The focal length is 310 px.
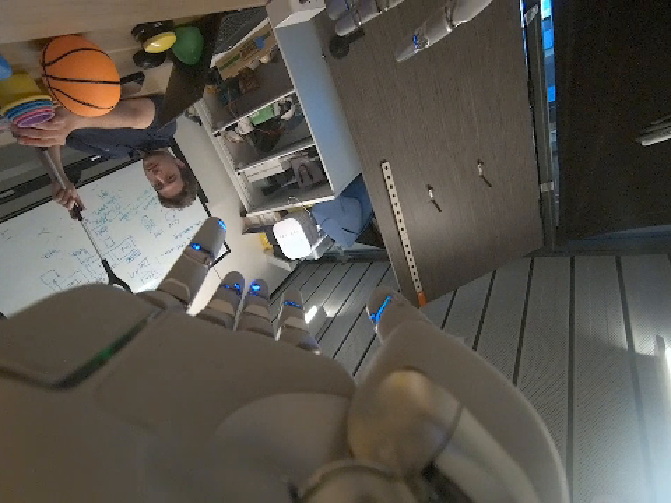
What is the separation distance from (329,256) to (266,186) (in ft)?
2.65

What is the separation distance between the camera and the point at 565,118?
60.88 inches

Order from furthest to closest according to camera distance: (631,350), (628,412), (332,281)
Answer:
(332,281), (631,350), (628,412)

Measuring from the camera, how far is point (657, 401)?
112.3 centimetres

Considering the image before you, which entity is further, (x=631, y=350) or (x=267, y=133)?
(x=267, y=133)

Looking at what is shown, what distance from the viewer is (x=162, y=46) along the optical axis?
65.2cm

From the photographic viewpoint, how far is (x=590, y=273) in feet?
5.49

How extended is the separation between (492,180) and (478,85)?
429 millimetres

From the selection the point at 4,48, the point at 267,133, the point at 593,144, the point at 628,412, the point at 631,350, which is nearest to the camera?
the point at 4,48

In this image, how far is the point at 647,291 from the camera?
147.1 cm

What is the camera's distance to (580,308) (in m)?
1.53

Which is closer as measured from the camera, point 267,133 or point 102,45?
point 102,45

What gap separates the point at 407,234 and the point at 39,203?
1789 mm

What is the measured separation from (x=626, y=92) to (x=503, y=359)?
1.19 metres

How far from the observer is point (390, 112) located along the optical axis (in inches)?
55.06

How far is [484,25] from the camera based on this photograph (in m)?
1.31

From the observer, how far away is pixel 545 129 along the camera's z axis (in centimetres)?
155.3

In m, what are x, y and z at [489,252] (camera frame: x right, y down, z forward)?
(0.859, 0.005, 1.776)

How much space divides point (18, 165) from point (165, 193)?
74.2cm

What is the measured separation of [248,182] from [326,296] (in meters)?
0.99

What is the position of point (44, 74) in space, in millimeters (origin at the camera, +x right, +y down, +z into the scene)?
(-469, -262, 482)

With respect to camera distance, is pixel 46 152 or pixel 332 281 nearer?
pixel 46 152

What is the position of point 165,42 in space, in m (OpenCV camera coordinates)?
(-0.357, -0.404, 0.642)
